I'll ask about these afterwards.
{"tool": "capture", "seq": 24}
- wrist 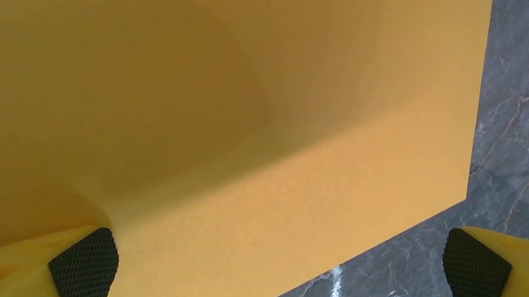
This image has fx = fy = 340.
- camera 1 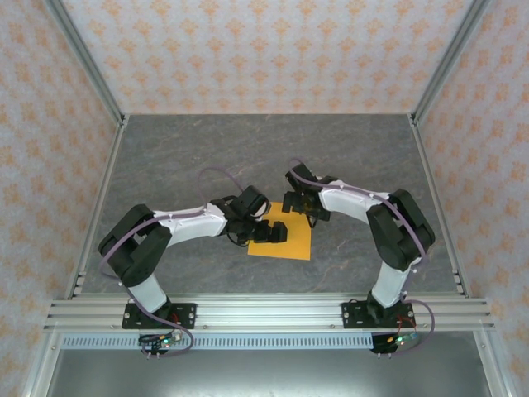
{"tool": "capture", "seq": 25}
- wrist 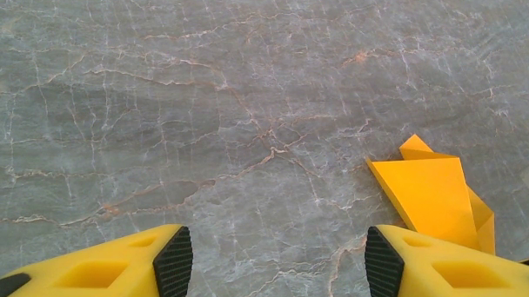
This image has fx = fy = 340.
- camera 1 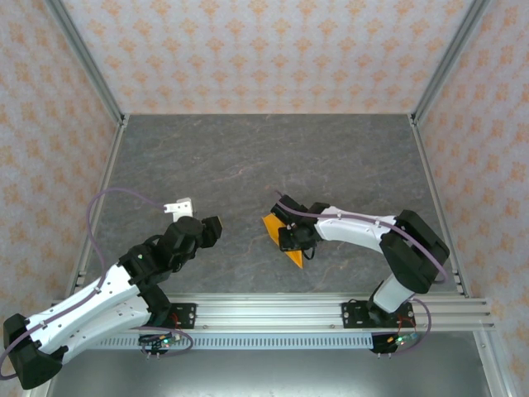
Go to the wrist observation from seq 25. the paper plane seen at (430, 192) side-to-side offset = 12.8 centimeters to the right
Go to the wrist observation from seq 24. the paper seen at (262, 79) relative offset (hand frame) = 0.5 centimeters to the left / 3.7 centimeters up / 2.8 centimeters forward
